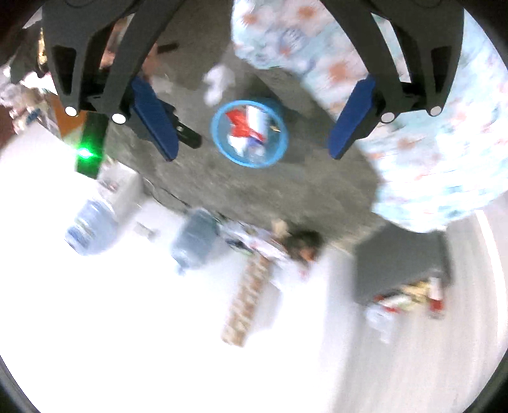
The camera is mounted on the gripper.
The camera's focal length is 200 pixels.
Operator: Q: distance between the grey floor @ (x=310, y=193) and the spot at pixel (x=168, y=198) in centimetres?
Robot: Estimated: 103.7 centimeters.
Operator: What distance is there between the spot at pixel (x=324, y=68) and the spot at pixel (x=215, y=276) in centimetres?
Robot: ~141.2 centimeters
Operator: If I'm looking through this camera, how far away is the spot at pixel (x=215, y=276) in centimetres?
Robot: About 137.9 centimeters from the camera.
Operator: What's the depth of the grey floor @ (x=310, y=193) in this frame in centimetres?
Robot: Around 98.6 centimeters.
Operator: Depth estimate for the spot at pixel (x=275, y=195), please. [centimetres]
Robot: I'd say 107.5 centimeters.
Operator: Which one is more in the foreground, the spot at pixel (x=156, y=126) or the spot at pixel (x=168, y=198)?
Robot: The spot at pixel (x=156, y=126) sits closer.
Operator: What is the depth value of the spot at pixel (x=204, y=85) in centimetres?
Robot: It's about 68.9 centimeters away.
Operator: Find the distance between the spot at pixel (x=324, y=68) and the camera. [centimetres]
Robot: Roughly 19.0 centimeters.
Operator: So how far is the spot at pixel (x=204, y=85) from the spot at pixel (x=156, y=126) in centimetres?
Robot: Roughly 79.8 centimeters in a straight line.
